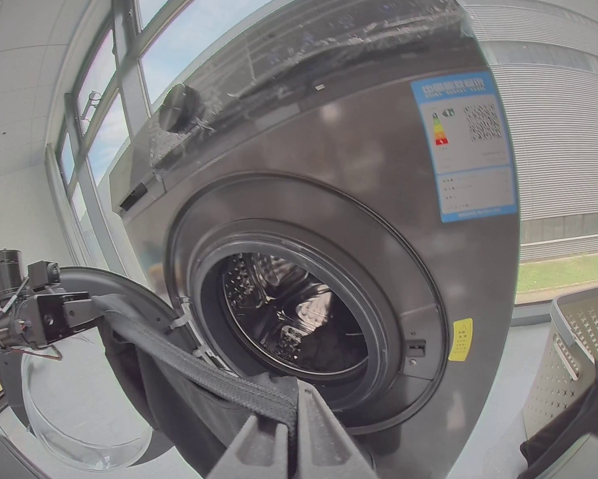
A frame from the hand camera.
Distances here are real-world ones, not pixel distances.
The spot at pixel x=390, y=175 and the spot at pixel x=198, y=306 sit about 345 mm from each other.
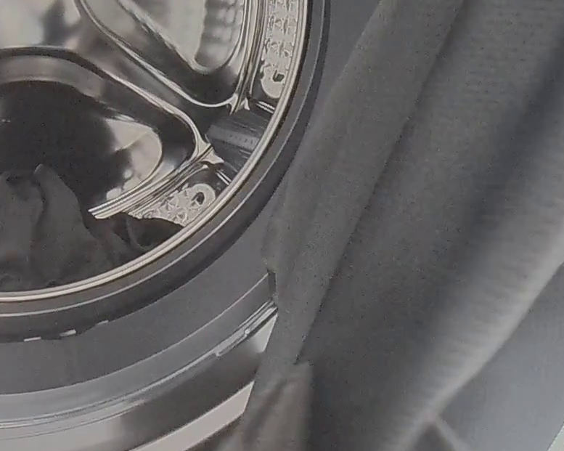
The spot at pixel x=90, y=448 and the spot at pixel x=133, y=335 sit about 66 mm from each other.
